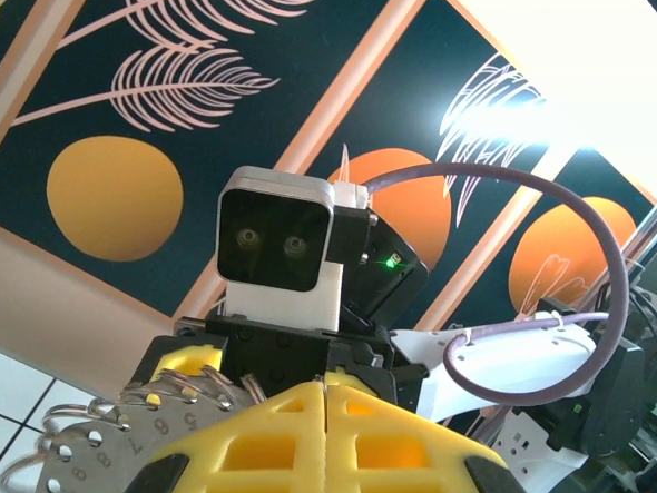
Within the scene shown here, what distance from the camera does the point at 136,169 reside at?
1.965 ft

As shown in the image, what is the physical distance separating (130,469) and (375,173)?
1.947 feet

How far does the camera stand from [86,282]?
620 mm

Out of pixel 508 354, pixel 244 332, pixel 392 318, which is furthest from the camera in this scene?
pixel 508 354

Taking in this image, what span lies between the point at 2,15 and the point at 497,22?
659 mm

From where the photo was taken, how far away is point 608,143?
747 mm

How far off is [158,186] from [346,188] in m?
0.505

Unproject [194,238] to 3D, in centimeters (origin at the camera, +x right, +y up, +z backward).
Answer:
(-19.7, 1.1, -64.2)

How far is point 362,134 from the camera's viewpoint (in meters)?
0.653

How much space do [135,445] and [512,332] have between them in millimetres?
319

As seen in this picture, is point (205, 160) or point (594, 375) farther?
point (205, 160)

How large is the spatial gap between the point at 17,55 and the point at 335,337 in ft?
1.933

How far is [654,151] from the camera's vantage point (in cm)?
77.2

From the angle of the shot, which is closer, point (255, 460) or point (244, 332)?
point (255, 460)

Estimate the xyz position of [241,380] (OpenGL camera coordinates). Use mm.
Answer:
(-36, -54, -178)

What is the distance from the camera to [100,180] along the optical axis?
593mm

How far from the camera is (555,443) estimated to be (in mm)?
401

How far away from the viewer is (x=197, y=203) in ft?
2.063

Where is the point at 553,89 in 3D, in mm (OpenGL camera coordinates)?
(355, 248, -699)

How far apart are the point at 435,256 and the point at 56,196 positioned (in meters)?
0.575

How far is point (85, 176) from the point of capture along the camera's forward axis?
0.587 metres

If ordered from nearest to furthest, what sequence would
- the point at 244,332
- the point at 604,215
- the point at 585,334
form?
1. the point at 244,332
2. the point at 585,334
3. the point at 604,215
